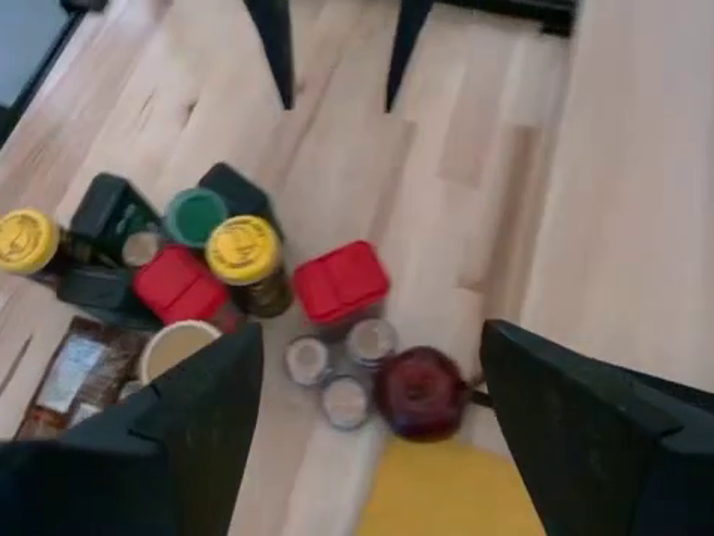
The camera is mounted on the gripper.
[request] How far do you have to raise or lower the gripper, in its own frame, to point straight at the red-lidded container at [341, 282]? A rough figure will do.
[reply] Move the gripper 8cm down.
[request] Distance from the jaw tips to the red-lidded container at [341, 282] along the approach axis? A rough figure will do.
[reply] About 23cm along the axis.
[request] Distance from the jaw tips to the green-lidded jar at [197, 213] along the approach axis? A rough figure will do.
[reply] About 25cm along the axis.
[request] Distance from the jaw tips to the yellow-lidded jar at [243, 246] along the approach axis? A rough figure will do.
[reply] About 22cm along the axis.
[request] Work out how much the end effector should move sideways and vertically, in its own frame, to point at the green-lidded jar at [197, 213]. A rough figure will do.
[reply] Go 11cm left and 3cm down.
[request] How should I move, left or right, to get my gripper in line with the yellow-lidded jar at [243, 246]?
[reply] Left, judging by the image.
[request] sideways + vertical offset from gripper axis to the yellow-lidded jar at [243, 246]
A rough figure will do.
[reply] It's 7cm left and 5cm down.
